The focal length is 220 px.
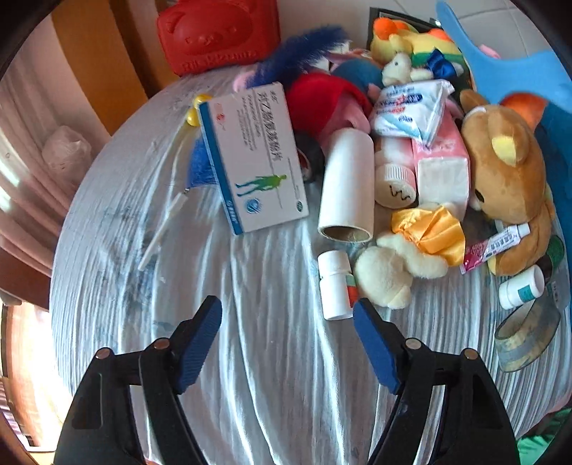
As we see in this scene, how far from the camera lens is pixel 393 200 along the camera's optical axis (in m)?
0.180

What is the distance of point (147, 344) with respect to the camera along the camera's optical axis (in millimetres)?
159

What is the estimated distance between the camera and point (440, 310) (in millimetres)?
155

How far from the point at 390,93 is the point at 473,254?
0.192 meters

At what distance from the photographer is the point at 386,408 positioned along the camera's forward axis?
0.125 meters

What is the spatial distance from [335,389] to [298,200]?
0.155 metres

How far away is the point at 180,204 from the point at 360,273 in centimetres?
19.4

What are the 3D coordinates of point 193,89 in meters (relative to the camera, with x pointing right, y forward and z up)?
(-0.204, 0.373, 0.341)

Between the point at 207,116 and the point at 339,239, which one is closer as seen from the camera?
the point at 207,116

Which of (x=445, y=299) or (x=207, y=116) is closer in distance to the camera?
(x=207, y=116)

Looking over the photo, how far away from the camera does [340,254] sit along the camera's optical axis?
0.529 feet

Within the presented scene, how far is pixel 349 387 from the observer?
13.7 centimetres

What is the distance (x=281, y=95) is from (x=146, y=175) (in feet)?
0.748

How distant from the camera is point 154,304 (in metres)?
0.175

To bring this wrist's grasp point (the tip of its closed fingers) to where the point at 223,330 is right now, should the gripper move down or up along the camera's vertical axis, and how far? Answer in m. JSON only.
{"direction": "down", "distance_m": 0.037}

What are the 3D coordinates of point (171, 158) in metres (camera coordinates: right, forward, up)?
(-0.159, 0.261, 0.116)

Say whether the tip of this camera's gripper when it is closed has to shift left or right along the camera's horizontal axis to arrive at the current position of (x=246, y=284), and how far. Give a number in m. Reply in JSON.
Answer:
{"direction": "left", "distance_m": 0.032}

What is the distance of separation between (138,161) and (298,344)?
338mm

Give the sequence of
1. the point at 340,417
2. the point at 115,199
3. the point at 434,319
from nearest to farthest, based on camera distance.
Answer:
the point at 340,417 < the point at 434,319 < the point at 115,199

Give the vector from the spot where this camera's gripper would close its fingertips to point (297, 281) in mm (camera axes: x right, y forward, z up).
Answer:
(10, 47, 3)

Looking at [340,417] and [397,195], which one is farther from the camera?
[397,195]

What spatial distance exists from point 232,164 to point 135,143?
30.8cm

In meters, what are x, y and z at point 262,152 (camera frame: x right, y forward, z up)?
(-0.016, 0.145, 0.063)

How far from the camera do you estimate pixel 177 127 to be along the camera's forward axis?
30.0cm

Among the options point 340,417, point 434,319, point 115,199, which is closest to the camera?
point 340,417

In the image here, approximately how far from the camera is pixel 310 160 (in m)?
0.176

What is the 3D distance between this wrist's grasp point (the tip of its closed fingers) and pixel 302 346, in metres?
0.053
